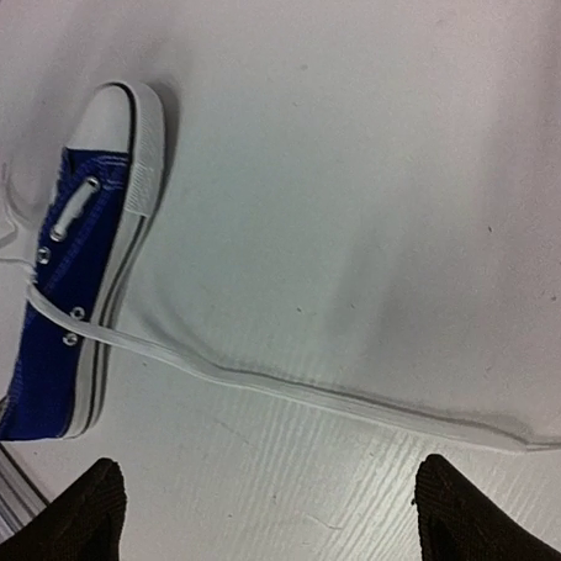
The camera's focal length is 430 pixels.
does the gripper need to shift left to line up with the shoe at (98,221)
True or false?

True.

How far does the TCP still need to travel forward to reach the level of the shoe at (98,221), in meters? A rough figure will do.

0.16 m.

